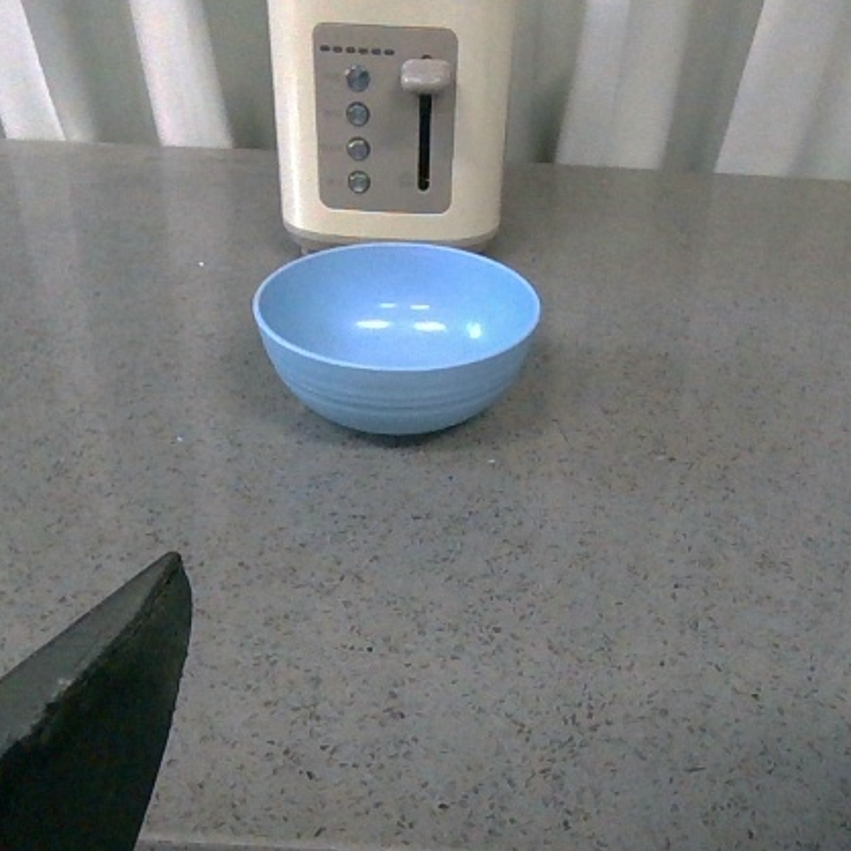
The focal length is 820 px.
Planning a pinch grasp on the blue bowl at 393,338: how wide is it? ~11.5 centimetres
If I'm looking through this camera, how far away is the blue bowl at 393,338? ~44.0 centimetres
